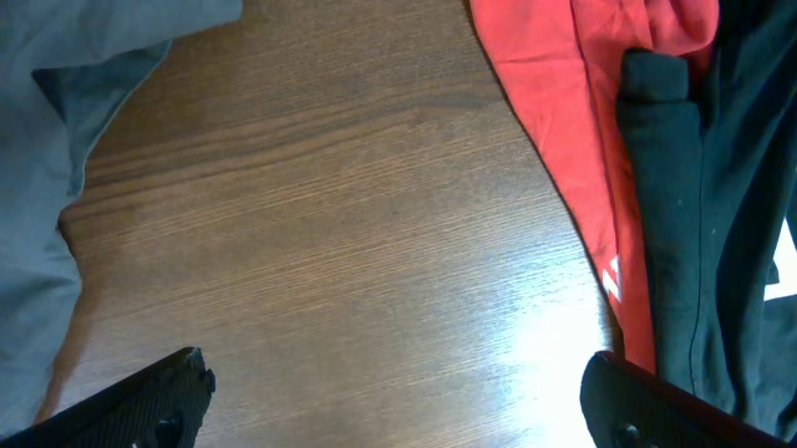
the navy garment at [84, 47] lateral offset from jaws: 18.7 centimeters left
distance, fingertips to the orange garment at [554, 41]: 24.1 centimeters
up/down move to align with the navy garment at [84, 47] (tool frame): 6.7 centimeters up
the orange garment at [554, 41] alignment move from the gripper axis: 10.0 centimeters right, 7.0 centimeters up
